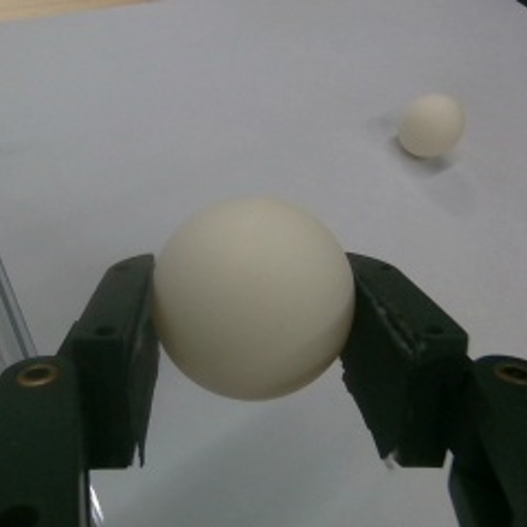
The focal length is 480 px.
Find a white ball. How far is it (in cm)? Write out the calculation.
Pixel: (433, 117)
Edge pixels: (403, 116), (459, 135)
Apparent size = √((459 − 403)² + (135 − 116)²) = 59 px
Actual size ≈ 3.5 cm
Depth = focal length × actual size / apparent size = 480 × 3.5 / 59 = 28.5 cm
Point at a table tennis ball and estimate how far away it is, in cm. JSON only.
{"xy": [251, 273], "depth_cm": 7.0}
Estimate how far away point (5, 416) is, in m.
0.063
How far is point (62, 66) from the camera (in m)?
0.307
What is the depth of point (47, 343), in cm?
19.5
